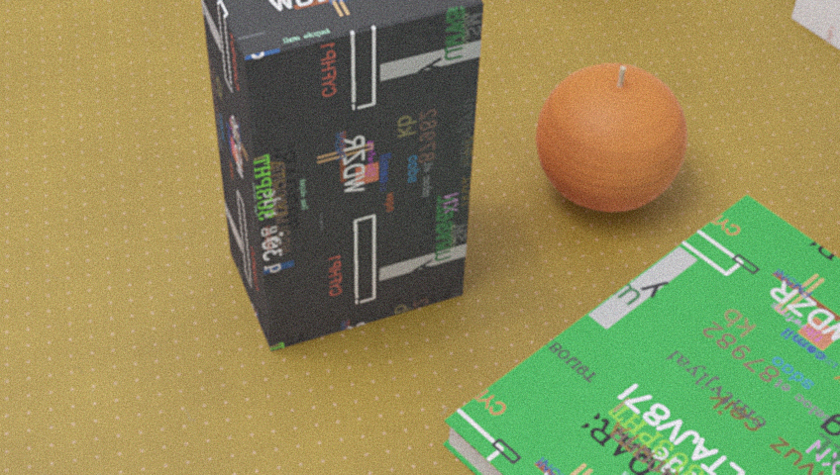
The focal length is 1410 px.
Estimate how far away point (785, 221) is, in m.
0.62
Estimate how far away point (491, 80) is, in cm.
70.7
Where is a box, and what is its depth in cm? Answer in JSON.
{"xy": [344, 154], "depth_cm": 52.1}
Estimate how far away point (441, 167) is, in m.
0.55
